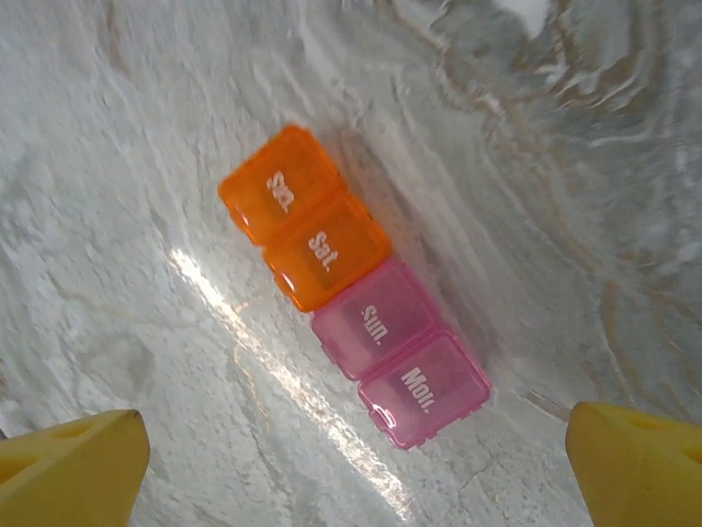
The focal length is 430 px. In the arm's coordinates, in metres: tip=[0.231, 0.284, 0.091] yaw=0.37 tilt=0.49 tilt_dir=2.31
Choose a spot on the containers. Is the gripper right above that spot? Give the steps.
Containers: at (351, 280)
Going straight down, the gripper lands at: (385, 369)
Error right in the image ≈ -0.011 m
Error up in the image ≈ 0.031 m
Image right, in the arm's axes = (cos(yaw), sin(yaw)) = (cos(0.37), sin(0.37)) = (0.932, 0.362)
Image up, in the arm's axes = (-sin(yaw), cos(yaw)) = (-0.362, 0.932)
Move = error right · image right + error up · image up = -0.011 · (0.932, 0.362) + 0.031 · (-0.362, 0.932) = (-0.021, 0.025) m
Target = tip + move = (0.231, 0.284) + (-0.021, 0.025) = (0.210, 0.309) m
Length of the move = √((-0.021)² + 0.025²) = 0.033 m
Lined up (within 0.02 m)? 0.033 ≥ 0.02, so no
